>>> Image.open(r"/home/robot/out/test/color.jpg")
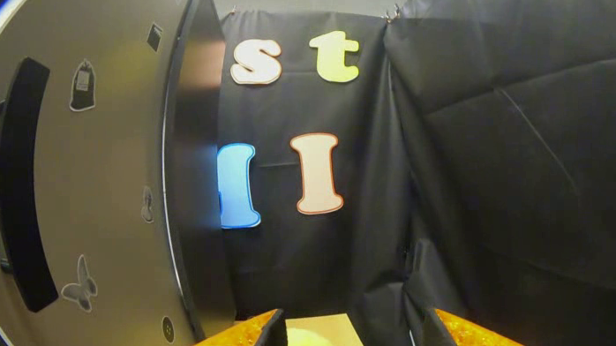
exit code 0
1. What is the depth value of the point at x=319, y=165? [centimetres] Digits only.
97.2
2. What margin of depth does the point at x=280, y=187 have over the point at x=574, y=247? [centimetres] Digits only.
67.1
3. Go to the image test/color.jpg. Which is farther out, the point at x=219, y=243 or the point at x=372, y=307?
point at x=372, y=307
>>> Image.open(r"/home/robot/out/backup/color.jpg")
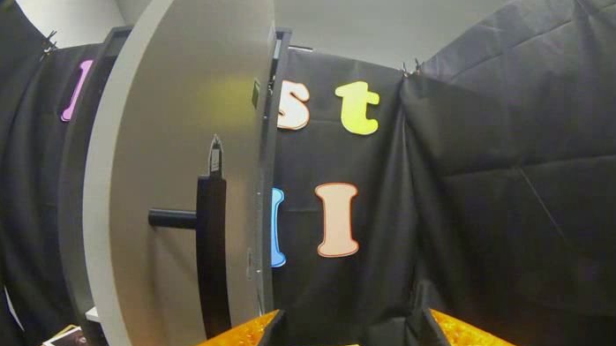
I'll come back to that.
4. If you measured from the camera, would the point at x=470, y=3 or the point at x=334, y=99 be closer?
point at x=334, y=99
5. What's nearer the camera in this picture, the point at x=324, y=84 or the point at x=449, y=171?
point at x=449, y=171
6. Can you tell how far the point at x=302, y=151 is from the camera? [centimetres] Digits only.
104.6
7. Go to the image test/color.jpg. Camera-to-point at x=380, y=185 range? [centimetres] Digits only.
98.5
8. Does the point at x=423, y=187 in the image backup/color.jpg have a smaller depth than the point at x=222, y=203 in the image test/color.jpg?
no
